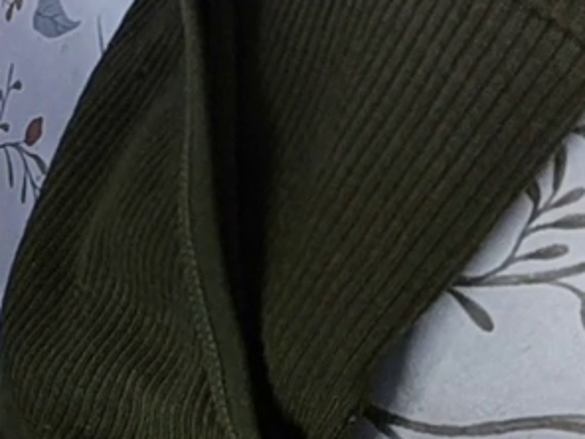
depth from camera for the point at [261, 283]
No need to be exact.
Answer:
Around 4 inches
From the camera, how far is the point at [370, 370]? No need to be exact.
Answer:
Around 3 inches
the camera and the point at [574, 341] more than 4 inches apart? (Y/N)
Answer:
N
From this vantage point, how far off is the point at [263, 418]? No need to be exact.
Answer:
Around 4 inches
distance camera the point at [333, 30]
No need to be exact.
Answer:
Around 3 inches
